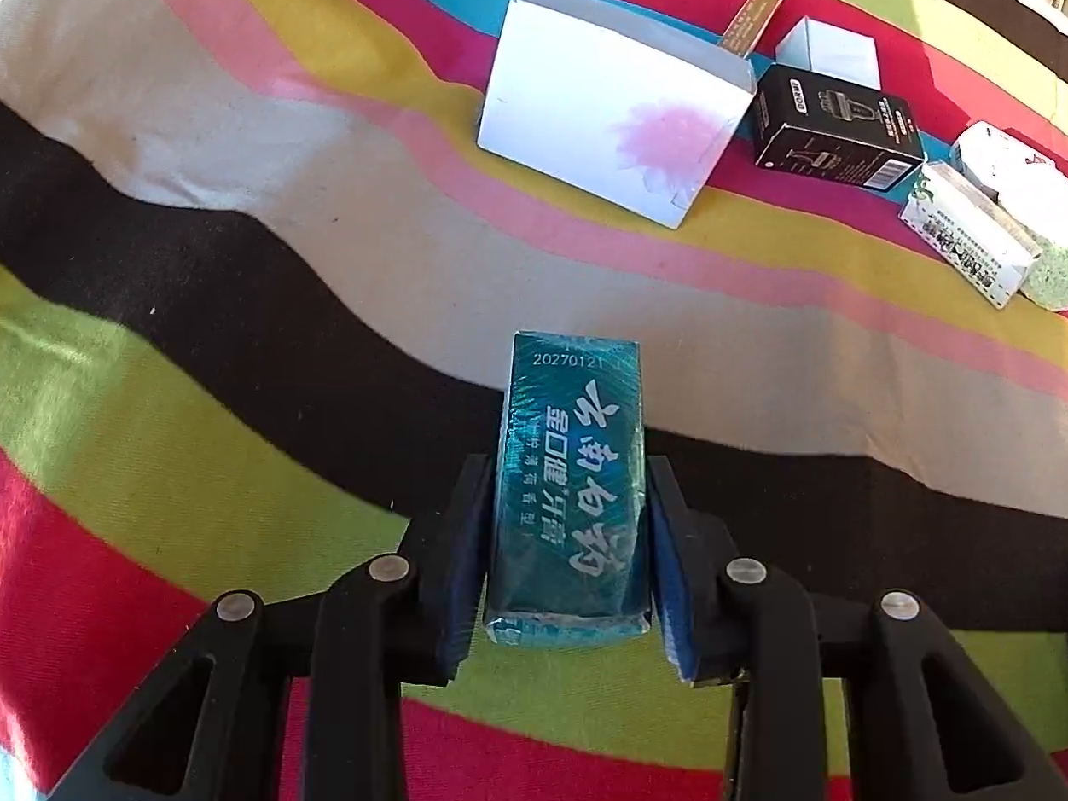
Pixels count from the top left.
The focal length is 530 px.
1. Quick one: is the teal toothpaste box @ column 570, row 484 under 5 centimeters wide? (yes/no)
yes
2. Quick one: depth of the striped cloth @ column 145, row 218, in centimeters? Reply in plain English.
Along the camera's viewing axis, the striped cloth @ column 145, row 218 is 11.6 centimeters out.
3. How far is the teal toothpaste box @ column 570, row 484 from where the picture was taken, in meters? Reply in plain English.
From the viewpoint of this photo, the teal toothpaste box @ column 570, row 484 is 0.101 meters away.
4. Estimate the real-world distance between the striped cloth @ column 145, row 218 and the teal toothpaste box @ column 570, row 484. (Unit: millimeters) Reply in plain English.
The distance from the striped cloth @ column 145, row 218 to the teal toothpaste box @ column 570, row 484 is 140 millimeters.
